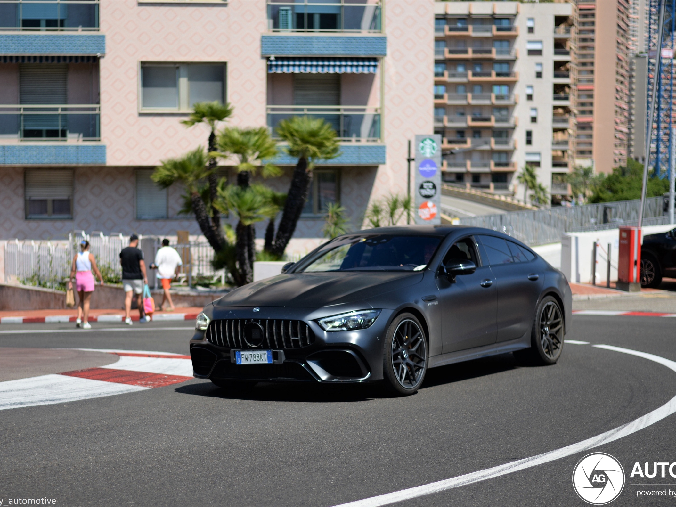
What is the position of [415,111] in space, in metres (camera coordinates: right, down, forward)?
(2.64, -4.83, 30.21)

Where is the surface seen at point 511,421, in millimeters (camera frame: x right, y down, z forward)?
(1345, 1298, 6862)

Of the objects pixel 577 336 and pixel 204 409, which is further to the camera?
pixel 577 336

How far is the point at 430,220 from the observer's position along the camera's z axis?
77.3 ft

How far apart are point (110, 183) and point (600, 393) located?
78.5 ft

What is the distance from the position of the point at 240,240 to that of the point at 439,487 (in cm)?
1751

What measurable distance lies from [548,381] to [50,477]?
16.8 ft

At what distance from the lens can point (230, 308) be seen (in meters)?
7.86

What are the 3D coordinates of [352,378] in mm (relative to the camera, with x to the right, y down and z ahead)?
(122, 1052, 7491)

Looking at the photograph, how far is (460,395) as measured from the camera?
8.02m

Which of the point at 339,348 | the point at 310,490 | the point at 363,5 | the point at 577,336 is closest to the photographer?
the point at 310,490

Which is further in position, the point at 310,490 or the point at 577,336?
the point at 577,336

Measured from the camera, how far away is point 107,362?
1062 centimetres

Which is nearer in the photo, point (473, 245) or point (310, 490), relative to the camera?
point (310, 490)

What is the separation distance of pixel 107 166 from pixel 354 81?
8664 mm

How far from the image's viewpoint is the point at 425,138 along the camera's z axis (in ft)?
78.0

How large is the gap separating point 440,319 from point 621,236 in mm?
14379

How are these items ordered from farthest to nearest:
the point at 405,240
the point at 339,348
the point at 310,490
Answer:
the point at 405,240
the point at 339,348
the point at 310,490

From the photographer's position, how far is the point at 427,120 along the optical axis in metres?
30.2

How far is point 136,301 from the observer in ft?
78.2

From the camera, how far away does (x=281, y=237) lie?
2295cm

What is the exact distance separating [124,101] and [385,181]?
29.3ft

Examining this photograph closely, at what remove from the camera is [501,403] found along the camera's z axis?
7614 millimetres
